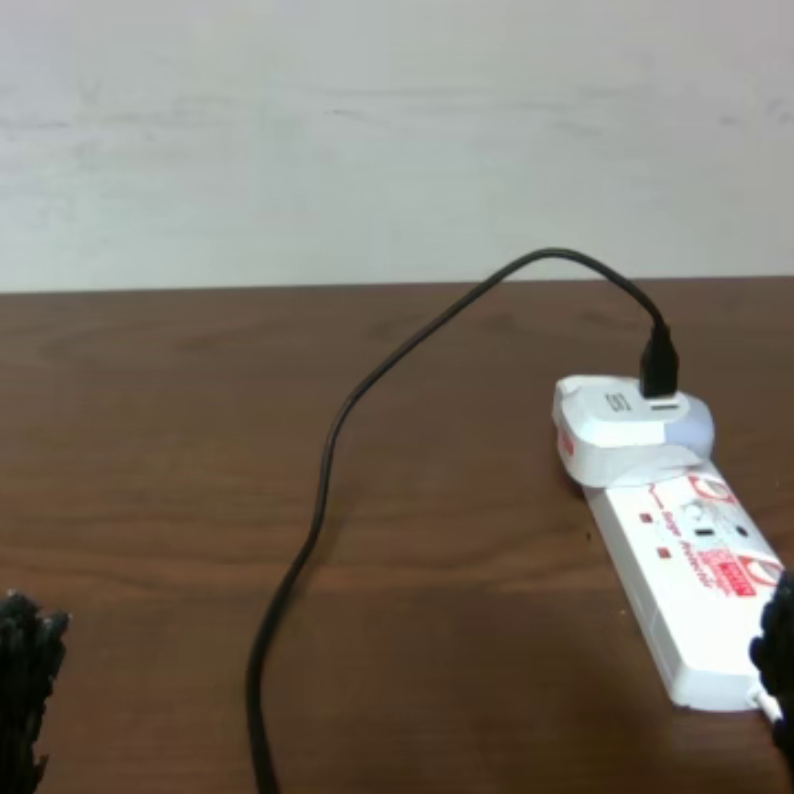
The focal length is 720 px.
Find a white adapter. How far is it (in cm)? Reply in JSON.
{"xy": [691, 552], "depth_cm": 30.5}
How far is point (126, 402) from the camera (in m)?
0.467
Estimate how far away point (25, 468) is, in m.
0.408
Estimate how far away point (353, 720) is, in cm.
27.0
